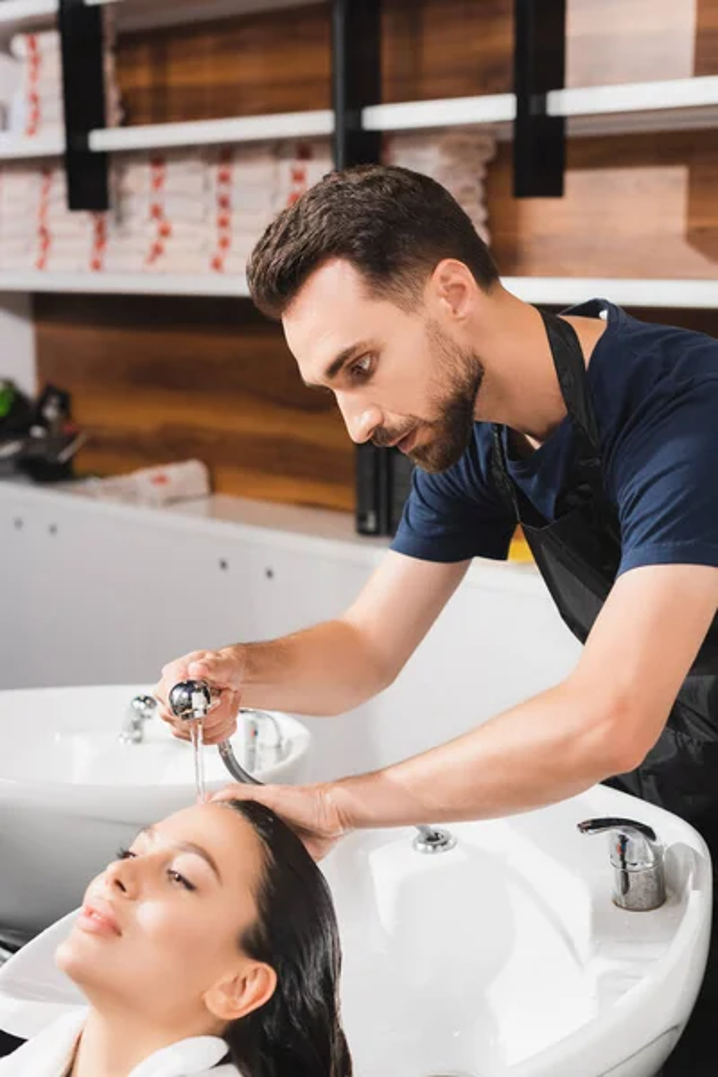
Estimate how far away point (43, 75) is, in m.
3.213
